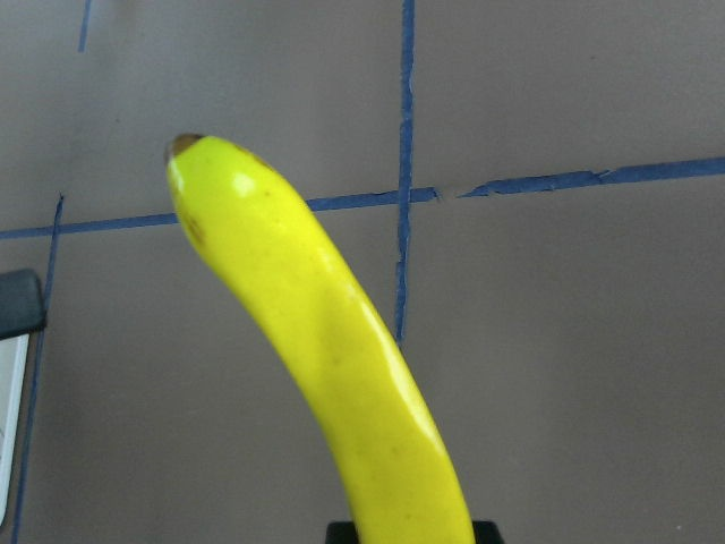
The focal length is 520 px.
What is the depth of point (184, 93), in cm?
48.4
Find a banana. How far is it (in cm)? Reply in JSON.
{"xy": [247, 223], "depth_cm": 10.5}
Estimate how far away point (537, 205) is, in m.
0.34
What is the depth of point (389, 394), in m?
0.10
